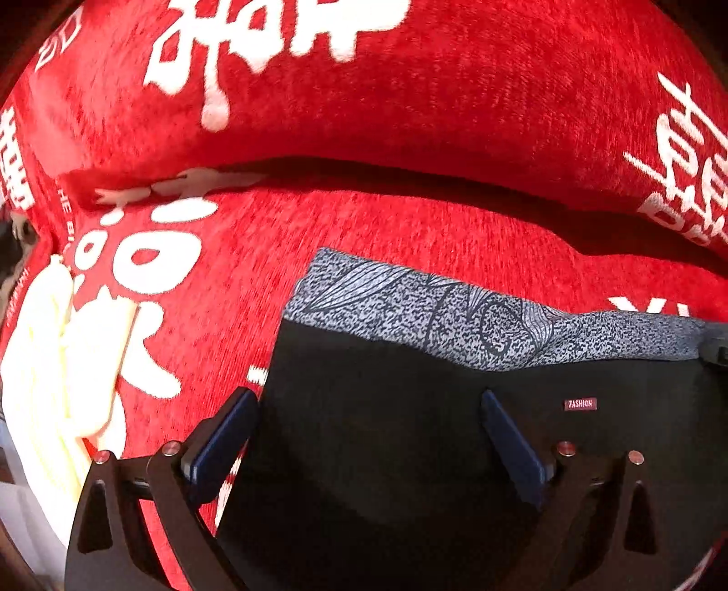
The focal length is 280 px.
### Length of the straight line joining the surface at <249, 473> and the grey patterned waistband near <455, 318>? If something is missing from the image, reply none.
114 mm

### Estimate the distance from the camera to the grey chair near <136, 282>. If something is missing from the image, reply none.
none

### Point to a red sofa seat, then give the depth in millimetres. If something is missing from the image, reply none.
<410, 227>, 180 mm

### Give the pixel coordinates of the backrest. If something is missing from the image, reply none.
<410, 91>

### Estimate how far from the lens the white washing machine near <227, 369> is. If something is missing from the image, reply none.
none

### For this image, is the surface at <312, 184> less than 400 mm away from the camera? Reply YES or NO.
YES

